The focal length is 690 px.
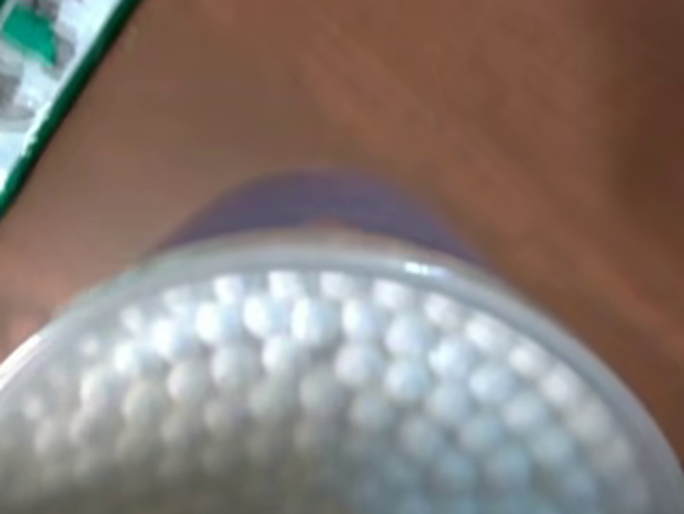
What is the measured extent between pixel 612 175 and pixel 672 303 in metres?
0.070

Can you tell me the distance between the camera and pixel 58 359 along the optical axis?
6.7 cm

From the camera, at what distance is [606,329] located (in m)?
0.363

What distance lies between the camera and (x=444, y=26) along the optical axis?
14.93 inches

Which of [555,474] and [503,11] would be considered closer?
[555,474]

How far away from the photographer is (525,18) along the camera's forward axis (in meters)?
0.372

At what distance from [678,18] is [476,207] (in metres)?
0.138

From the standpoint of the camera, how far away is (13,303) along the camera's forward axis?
0.418 metres

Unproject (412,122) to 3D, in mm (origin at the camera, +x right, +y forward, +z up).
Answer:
(38, 381, 74)

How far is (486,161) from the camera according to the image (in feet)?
1.227

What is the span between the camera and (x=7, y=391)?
0.222 ft

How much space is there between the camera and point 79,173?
1.356 feet

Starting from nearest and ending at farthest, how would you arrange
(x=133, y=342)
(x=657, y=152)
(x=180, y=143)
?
(x=133, y=342)
(x=657, y=152)
(x=180, y=143)

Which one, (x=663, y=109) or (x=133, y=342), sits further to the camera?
(x=663, y=109)

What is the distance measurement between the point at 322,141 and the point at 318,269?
329 mm

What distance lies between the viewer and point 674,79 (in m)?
0.360

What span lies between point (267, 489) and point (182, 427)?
0.035 ft

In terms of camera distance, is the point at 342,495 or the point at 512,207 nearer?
the point at 342,495

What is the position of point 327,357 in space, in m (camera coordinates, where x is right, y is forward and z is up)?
(-0.002, 0.068, -0.010)

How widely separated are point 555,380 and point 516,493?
0.012 metres

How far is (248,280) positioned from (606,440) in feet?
0.126

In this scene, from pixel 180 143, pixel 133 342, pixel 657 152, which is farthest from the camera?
pixel 180 143

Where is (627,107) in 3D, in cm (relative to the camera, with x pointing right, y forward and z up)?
(14.5, 36.3, 7.7)
